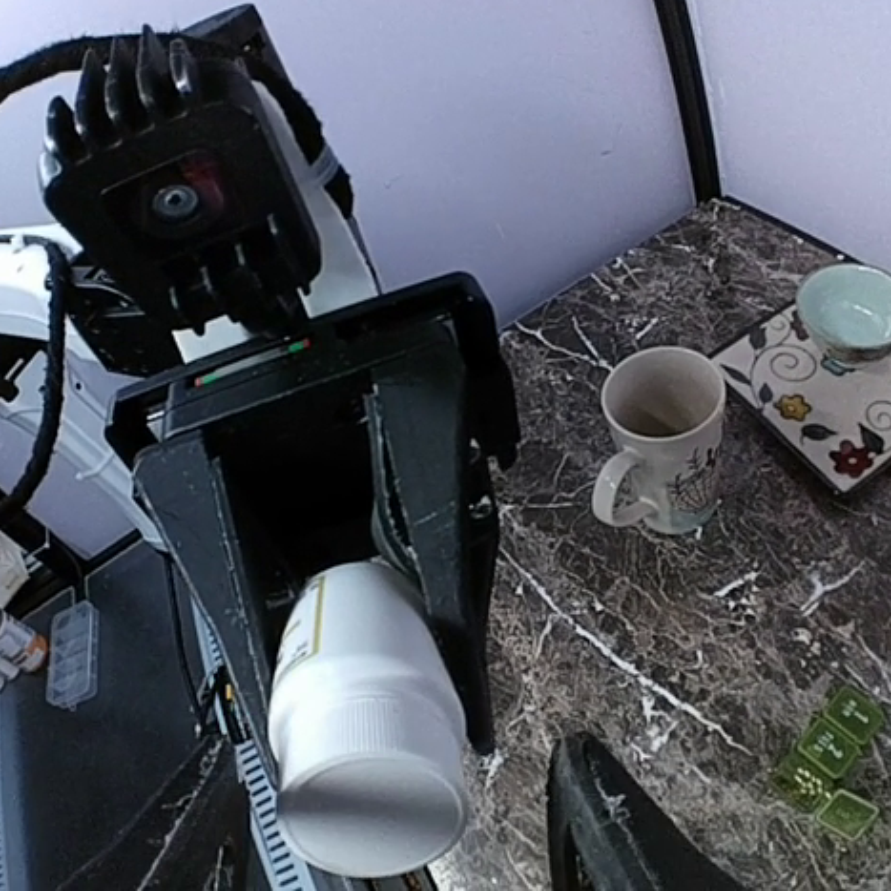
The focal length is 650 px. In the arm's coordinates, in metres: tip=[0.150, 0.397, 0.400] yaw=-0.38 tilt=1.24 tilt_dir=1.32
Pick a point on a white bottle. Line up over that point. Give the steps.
White bottle: pixel (365, 704)
Going straight down, the gripper lands at: (398, 766)
Error right in the picture ≈ 0.000 m
Error up in the picture ≈ 0.005 m
Picture right, in the arm's axes = (cos(yaw), sin(yaw)) = (cos(-0.38), sin(-0.38)) = (0.929, -0.371)
Picture up, in the arm's axes = (-sin(yaw), cos(yaw)) = (0.371, 0.929)
Move = error right × picture right + error up × picture up = 0.000 × (0.929, -0.371) + 0.005 × (0.371, 0.929) = (0.002, 0.005) m
Goal = tip + move = (0.150, 0.397) + (0.002, 0.005) = (0.152, 0.402) m
Length of the move = √(0.002² + 0.005²) = 0.005 m
Lined up already (within 0.02 m)? 0.005 < 0.02, so yes
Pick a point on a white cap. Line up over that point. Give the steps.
White cap: pixel (372, 806)
Going straight down, the gripper lands at: (398, 766)
Error right in the picture ≈ 0.000 m
Error up in the picture ≈ -0.009 m
Picture right, in the arm's axes = (cos(yaw), sin(yaw)) = (cos(-0.38), sin(-0.38)) = (0.929, -0.371)
Picture up, in the arm's axes = (-sin(yaw), cos(yaw)) = (0.371, 0.929)
Move = error right × picture right + error up × picture up = 0.000 × (0.929, -0.371) + (-0.009) × (0.371, 0.929) = (-0.003, -0.008) m
Goal = tip + move = (0.150, 0.397) + (-0.003, -0.008) = (0.147, 0.389) m
Length of the move = √((-0.003)² + (-0.008)²) = 0.009 m
Lined up already (within 0.02 m)? 0.009 < 0.02, so yes
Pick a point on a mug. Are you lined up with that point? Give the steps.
Mug: pixel (663, 399)
Going straight down, the gripper lands at: (398, 766)
Error right in the picture ≈ 0.107 m
Error up in the picture ≈ 0.322 m
Picture right, in the arm's axes = (cos(yaw), sin(yaw)) = (cos(-0.38), sin(-0.38)) = (0.929, -0.371)
Picture up, in the arm's axes = (-sin(yaw), cos(yaw)) = (0.371, 0.929)
Move = error right × picture right + error up × picture up = 0.107 × (0.929, -0.371) + 0.322 × (0.371, 0.929) = (0.219, 0.259) m
Goal = tip + move = (0.150, 0.397) + (0.219, 0.259) = (0.369, 0.656) m
Length of the move = √(0.219² + 0.259²) = 0.339 m
Lined up (within 0.02 m)? 0.339 ≥ 0.02, so no
